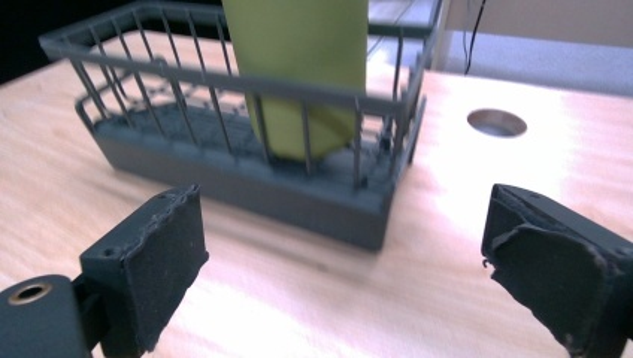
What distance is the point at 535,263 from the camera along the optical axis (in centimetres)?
7.2

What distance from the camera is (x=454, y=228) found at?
0.666 ft

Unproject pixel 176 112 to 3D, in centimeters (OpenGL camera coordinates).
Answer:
(-11.1, 5.3, -25.8)

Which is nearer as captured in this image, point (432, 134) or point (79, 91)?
point (432, 134)

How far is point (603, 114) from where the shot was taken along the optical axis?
283mm

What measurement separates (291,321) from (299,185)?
7.3 cm

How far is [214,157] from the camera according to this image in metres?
0.213

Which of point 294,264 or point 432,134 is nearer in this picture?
point 294,264

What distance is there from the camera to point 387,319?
16.4 centimetres

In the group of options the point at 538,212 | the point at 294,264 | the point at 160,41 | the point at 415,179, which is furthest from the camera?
the point at 160,41

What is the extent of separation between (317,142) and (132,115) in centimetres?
16.6

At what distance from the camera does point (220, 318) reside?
17.0 centimetres

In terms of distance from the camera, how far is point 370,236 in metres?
0.184

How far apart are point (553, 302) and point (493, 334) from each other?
0.106 metres

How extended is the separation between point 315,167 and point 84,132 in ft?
0.838

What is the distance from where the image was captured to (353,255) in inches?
7.62

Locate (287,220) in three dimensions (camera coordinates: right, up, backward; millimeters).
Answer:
(-18, -27, -210)
